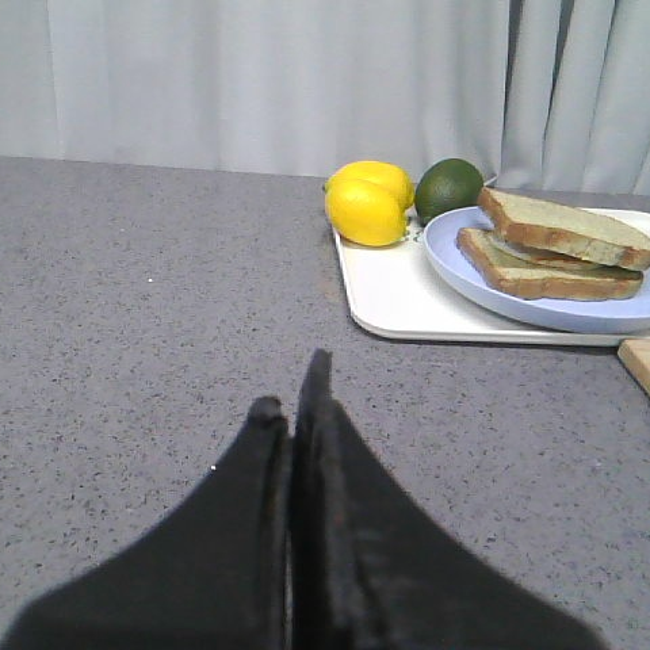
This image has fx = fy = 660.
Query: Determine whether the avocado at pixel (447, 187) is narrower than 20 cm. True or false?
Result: true
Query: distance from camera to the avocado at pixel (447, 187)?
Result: ~66.6 cm
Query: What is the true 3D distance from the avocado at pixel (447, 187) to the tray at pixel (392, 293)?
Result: ~15.6 cm
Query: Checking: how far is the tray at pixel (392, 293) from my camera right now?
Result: ~57.3 cm
